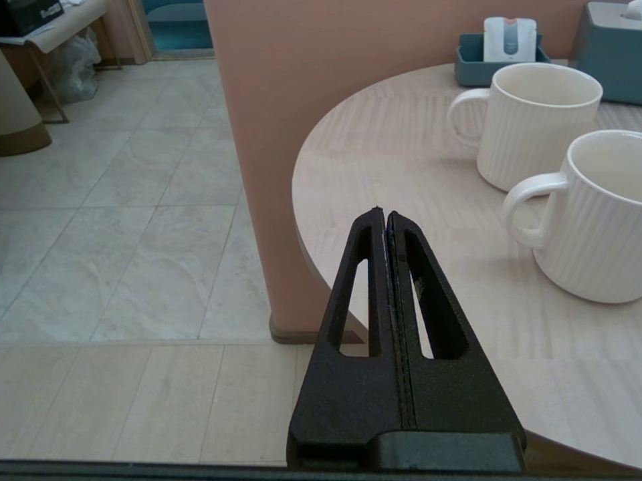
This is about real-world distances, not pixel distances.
direct distance the spot at [73, 60]–the spot at [529, 261] = 2.48 m
direct distance the spot at [45, 125]–the spot at [593, 223] = 2.39 m
direct distance the spot at [186, 112]–the spot at [57, 306] = 1.16 m
nearer to lens (the spot at [529, 261] / the spot at [73, 60]) = the spot at [529, 261]
